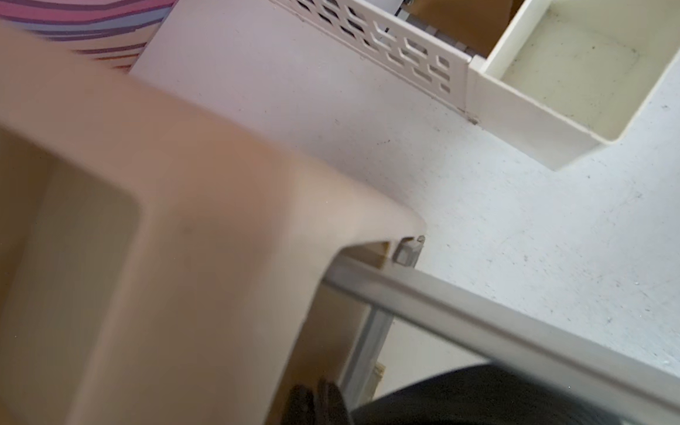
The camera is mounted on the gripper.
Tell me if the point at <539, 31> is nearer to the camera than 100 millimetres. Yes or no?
no
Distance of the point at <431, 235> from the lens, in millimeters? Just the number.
279
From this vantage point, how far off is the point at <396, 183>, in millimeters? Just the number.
286
